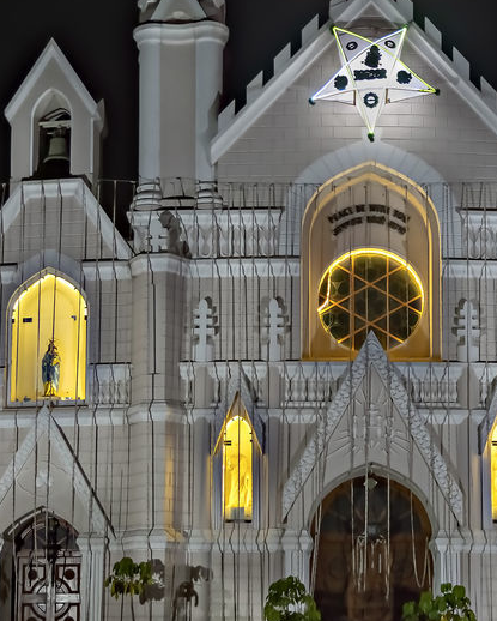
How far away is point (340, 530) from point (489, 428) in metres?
4.10

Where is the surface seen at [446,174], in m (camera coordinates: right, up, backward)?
(4.63, 3.19, -42.46)

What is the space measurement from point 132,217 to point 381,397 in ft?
23.4

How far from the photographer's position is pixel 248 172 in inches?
1685

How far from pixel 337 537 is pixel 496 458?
403 cm

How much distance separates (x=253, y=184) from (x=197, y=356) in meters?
4.34

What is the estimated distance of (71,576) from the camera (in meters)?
42.3

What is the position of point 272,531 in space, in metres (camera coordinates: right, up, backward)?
(0.54, -4.94, -40.85)

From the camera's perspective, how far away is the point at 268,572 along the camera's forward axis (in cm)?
4072

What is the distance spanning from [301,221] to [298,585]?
866 centimetres

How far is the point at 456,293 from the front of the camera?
41.9 m

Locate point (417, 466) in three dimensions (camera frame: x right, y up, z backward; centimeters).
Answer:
(377, -349, -4058)

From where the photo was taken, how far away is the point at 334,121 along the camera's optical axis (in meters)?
42.8

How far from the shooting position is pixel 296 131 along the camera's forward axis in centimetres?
4279

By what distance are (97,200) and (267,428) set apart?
6.97m

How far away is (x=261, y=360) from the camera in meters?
41.7

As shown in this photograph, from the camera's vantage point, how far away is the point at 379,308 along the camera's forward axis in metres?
42.6

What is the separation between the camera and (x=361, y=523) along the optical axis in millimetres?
41228
